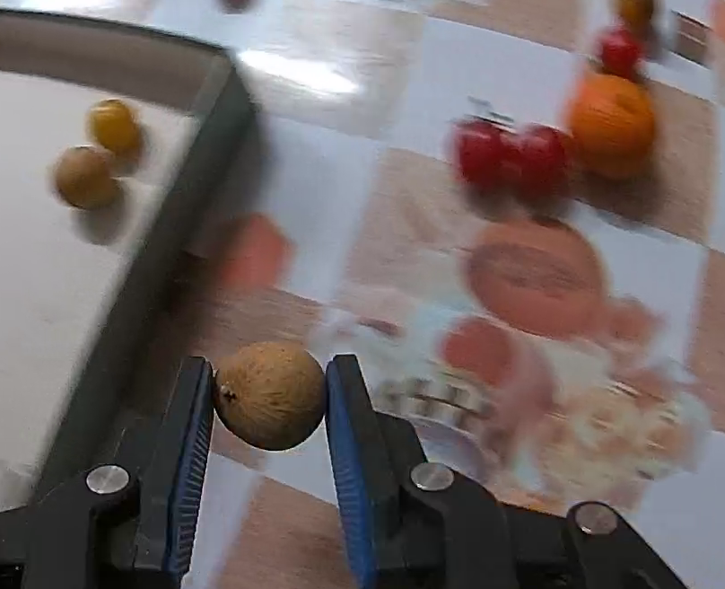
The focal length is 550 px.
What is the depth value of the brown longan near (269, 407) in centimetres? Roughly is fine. 11 centimeters
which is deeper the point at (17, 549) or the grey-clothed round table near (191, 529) grey-clothed round table not found
